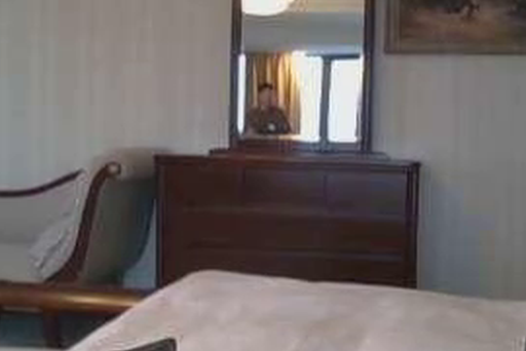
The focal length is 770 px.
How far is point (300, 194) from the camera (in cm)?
315.7
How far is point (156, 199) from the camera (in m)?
3.266
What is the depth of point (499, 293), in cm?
348.5
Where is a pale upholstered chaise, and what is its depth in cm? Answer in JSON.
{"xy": [76, 227], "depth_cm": 304.0}
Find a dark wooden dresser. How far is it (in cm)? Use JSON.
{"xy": [318, 217], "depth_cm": 315.1}
